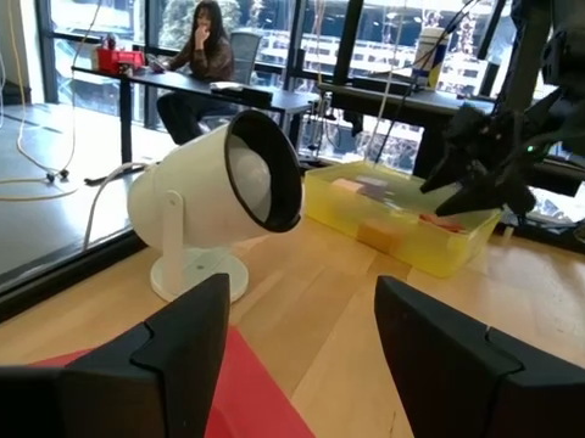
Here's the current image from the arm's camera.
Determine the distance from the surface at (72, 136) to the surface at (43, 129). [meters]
~0.386 m
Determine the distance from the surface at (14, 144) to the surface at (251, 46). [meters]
~2.376 m
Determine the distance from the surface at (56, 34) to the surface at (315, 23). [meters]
~3.060 m
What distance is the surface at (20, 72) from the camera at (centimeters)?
Maybe 406.7 cm.
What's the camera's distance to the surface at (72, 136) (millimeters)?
About 3745 mm from the camera.
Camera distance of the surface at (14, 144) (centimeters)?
I'd say 336.5 cm.
